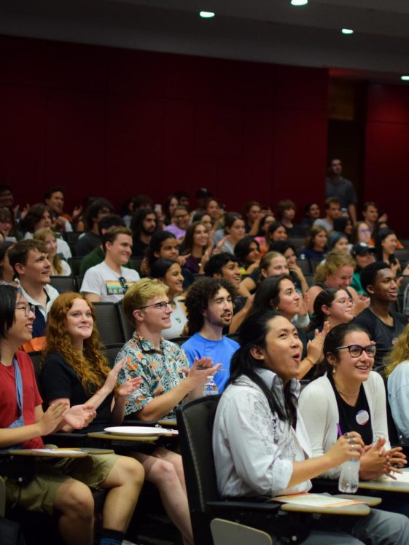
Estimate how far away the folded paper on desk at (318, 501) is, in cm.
294.9
